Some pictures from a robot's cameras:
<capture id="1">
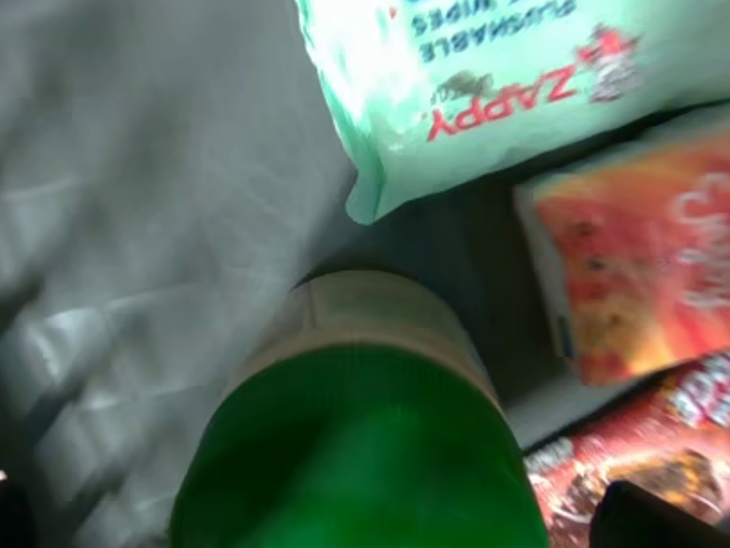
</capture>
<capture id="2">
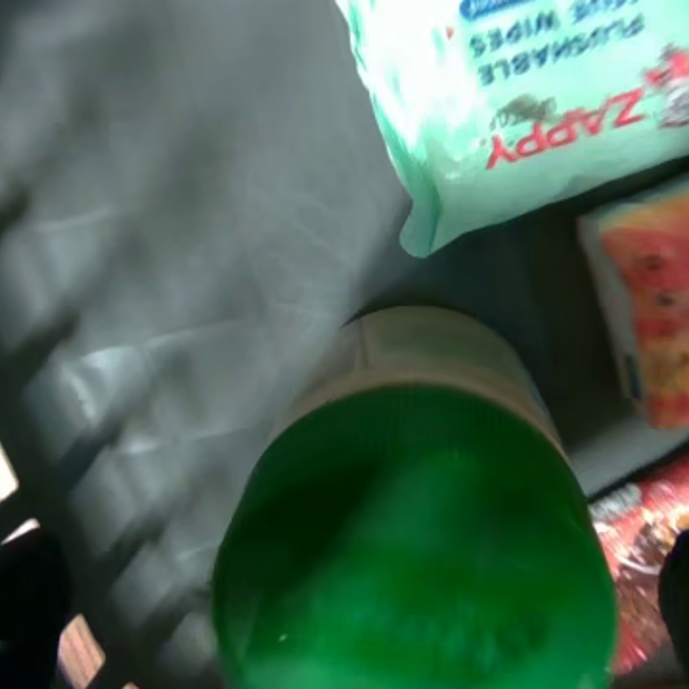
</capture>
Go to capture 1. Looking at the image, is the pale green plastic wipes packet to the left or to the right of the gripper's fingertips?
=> right
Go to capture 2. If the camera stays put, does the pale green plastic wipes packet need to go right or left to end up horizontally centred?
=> left
